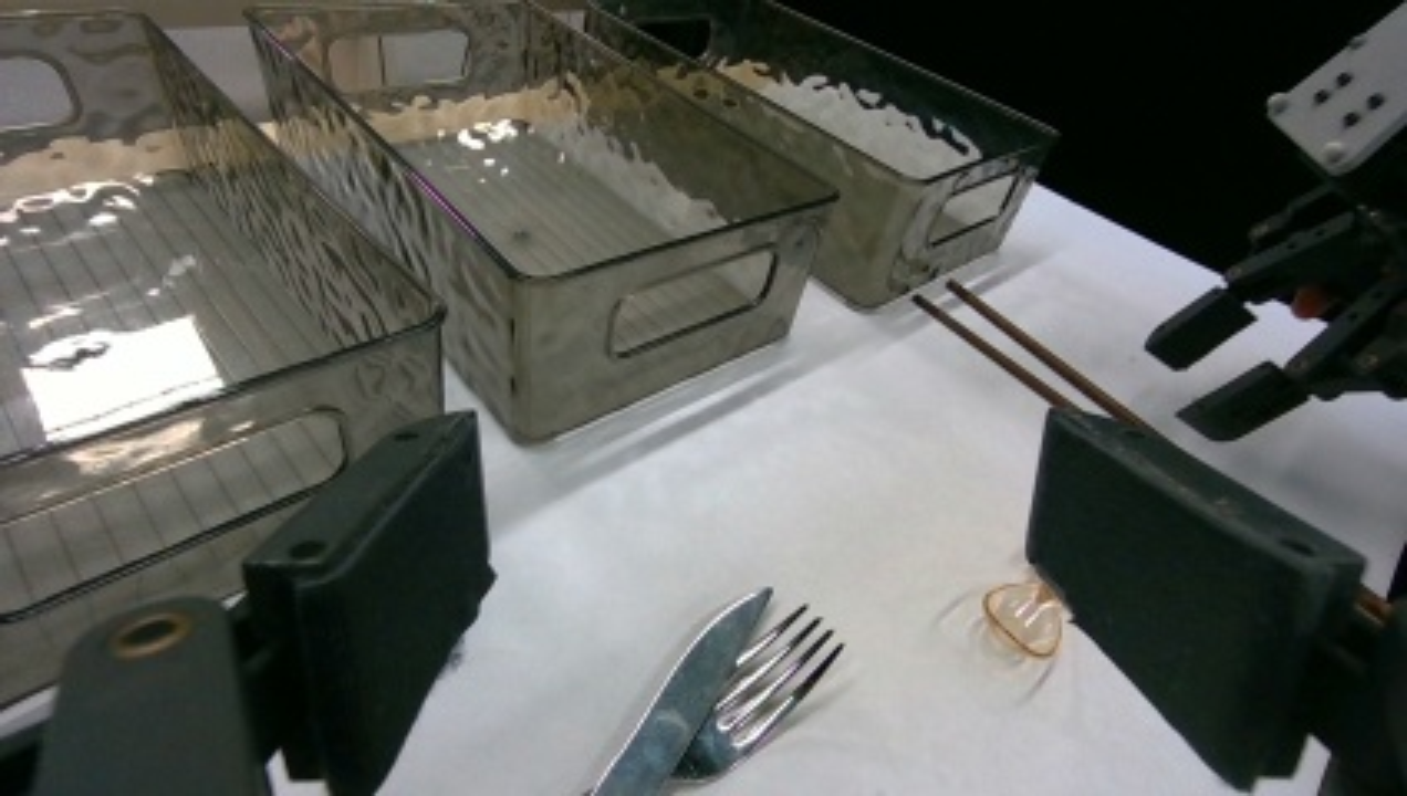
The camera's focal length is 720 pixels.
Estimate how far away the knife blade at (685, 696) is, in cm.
20.6
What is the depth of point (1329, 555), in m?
0.063
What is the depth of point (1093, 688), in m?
0.237
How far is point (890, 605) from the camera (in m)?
0.248
